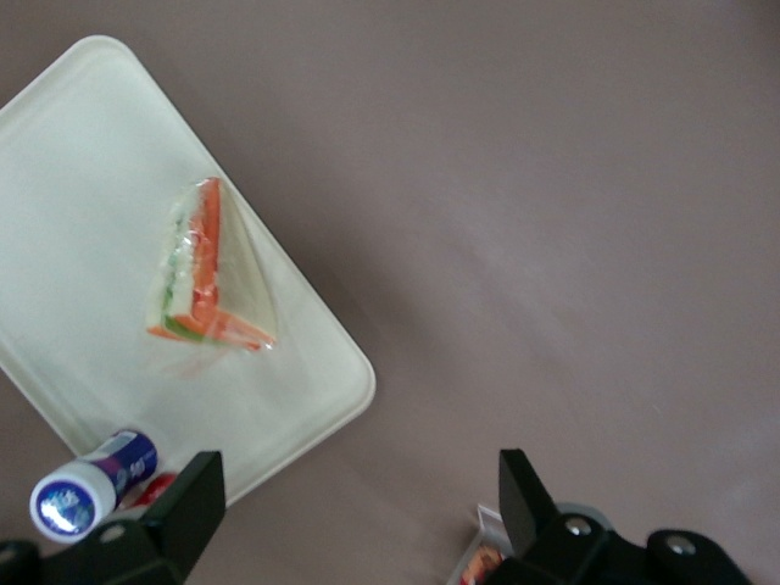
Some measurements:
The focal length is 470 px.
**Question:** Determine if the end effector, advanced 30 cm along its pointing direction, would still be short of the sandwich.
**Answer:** no

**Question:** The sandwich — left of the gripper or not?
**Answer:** yes

